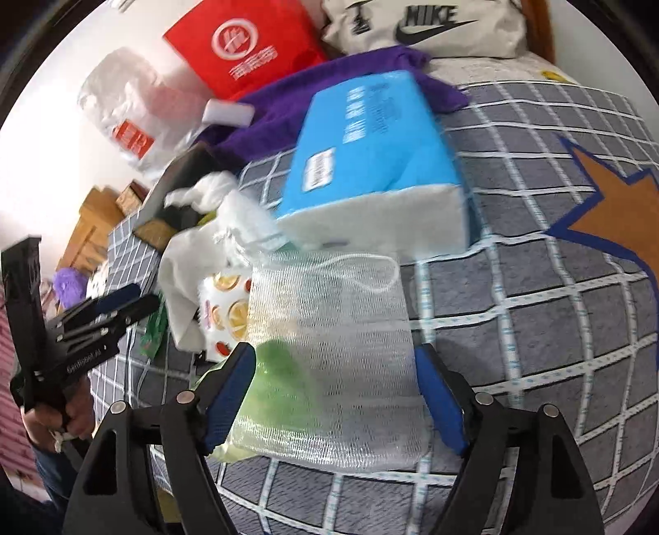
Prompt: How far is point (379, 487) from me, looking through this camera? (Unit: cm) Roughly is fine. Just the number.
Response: 9

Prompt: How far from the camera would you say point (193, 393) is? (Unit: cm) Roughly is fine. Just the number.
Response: 7

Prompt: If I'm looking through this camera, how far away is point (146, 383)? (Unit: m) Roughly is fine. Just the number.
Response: 0.18

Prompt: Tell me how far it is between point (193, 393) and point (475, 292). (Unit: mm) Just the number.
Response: 131

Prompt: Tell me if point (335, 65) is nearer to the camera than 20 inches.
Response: Yep.

